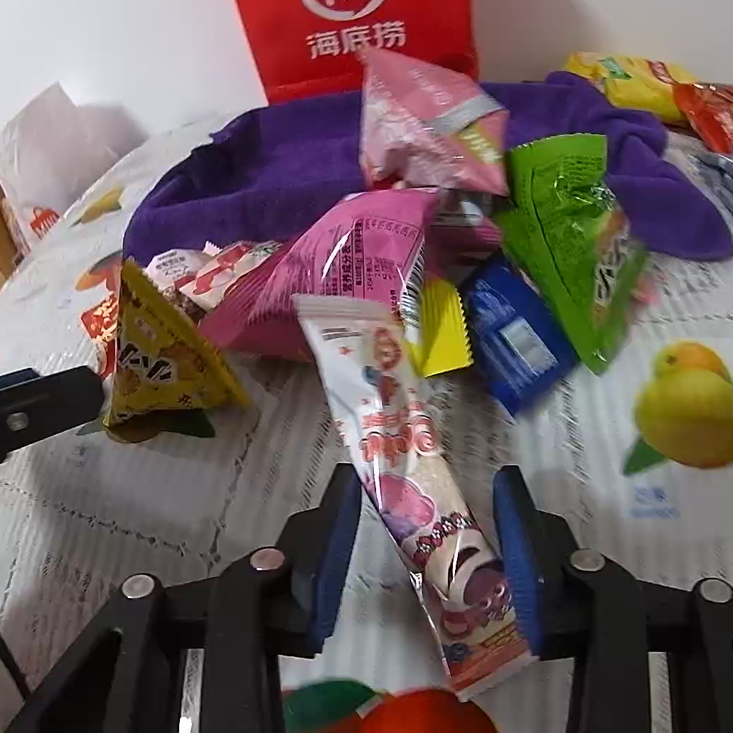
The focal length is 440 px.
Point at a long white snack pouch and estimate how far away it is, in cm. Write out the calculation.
Location: (377, 399)
Edges: (372, 501), (448, 468)
Apparent size = sqrt((448 - 372)**2 + (501 - 468)**2) = 83 px
Actual size ~ 2.1 cm
Distance from the camera = focal length * actual size / apparent size = 440 * 2.1 / 83 = 11.1 cm
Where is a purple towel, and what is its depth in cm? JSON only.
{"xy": [282, 161], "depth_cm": 33.0}
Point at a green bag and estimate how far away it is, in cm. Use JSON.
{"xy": [562, 229], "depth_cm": 14.2}
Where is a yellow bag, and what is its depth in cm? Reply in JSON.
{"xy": [630, 82], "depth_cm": 33.0}
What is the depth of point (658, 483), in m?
0.14
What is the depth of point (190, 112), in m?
0.49
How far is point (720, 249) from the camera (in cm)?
21.0
